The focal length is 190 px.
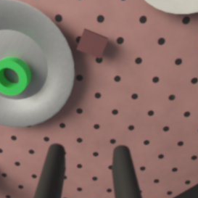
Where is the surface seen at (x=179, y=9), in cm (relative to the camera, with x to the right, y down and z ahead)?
(10.4, -11.7, 23.4)

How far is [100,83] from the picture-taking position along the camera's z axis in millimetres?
295

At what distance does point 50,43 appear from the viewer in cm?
25.2

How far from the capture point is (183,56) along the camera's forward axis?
27.8cm

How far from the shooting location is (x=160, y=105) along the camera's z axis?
1.034 ft

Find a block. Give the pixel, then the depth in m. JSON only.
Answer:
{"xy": [92, 43], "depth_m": 0.248}

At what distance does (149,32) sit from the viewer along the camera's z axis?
0.857ft

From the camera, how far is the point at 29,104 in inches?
11.79

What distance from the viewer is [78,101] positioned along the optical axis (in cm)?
30.9

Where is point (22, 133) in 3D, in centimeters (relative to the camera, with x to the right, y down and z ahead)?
(-13.7, 5.9, 33.4)

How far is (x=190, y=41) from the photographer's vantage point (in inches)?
10.58
